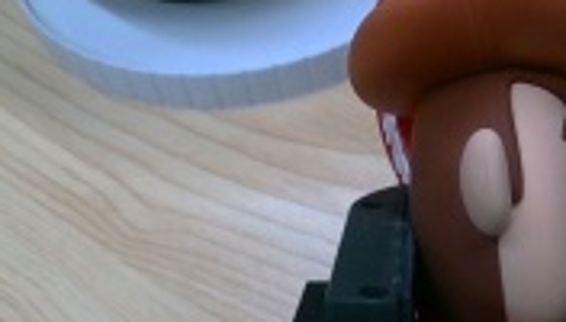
Operator: Say which is more distant from the camera: the spot at pixel (62, 88) or the spot at pixel (281, 265). Use a full sentence.
Robot: Of the spot at pixel (62, 88) and the spot at pixel (281, 265), the more remote from the camera is the spot at pixel (62, 88).
Operator: Say which is more distant from the camera: the spot at pixel (300, 275) or the spot at pixel (14, 120). Use a full sentence.
Robot: Of the spot at pixel (300, 275) and the spot at pixel (14, 120), the more remote from the camera is the spot at pixel (14, 120).
Operator: Say which is more distant from the camera: the spot at pixel (445, 24) or the spot at pixel (175, 107). Use a full sentence.
Robot: Of the spot at pixel (445, 24) and the spot at pixel (175, 107), the more remote from the camera is the spot at pixel (175, 107).
Operator: distance camera the spot at pixel (310, 98)
Measure in centimetres. Use a full sentence.
Robot: The distance from the camera to the spot at pixel (310, 98) is 24.3 cm.
Operator: Estimate the real-world distance between the spot at pixel (62, 88) and the spot at pixel (445, 24). Measure in centimetres. Use a full sentence.
Robot: Between the spot at pixel (62, 88) and the spot at pixel (445, 24), the distance is 20.3 cm.
Operator: Kindly provide the distance between the spot at pixel (300, 275) and the spot at pixel (175, 107). Measure in centimetres. Use a full sentence.
Robot: Between the spot at pixel (300, 275) and the spot at pixel (175, 107), the distance is 8.1 cm.
